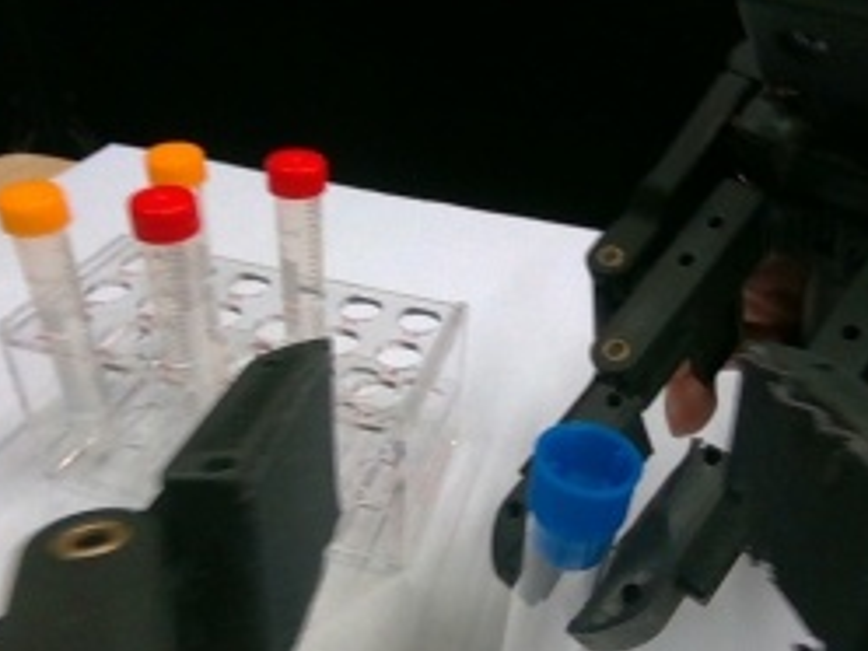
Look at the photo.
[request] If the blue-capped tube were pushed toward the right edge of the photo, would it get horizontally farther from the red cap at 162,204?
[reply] Yes
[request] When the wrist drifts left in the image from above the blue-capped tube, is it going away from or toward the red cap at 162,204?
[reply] Toward
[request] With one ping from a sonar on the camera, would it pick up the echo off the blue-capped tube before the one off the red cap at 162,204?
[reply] Yes
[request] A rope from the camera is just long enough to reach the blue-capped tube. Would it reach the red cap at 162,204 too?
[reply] No
